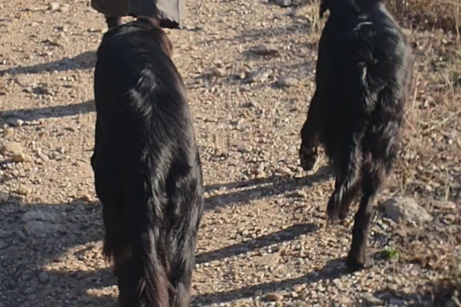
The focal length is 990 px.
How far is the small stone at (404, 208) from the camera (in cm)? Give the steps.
Edges: (382, 211), (432, 217)
True size ≈ 20.6 cm
Size in pixels = √((432 - 382)² + (217 - 211)²) = 50 px
Distance = focal length × true size / size in pixels = 990 × 20.6 / 50 = 407.9 cm
